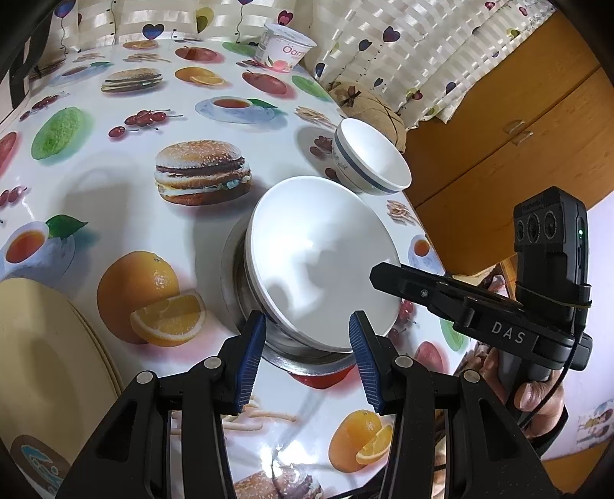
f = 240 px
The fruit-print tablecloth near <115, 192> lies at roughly 144 mm from the camera.
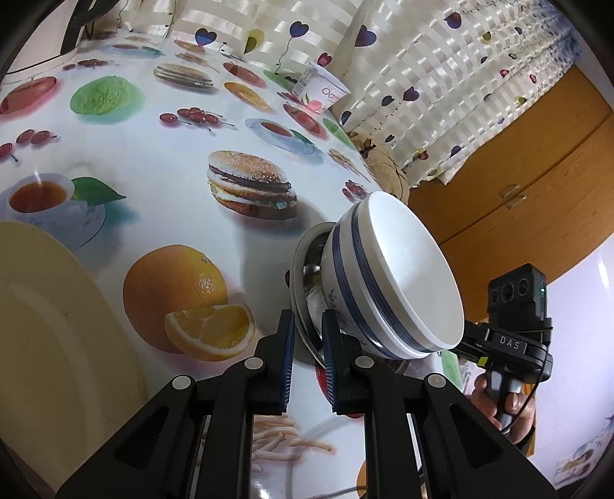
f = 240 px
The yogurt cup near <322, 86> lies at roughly 381 mm from the camera.
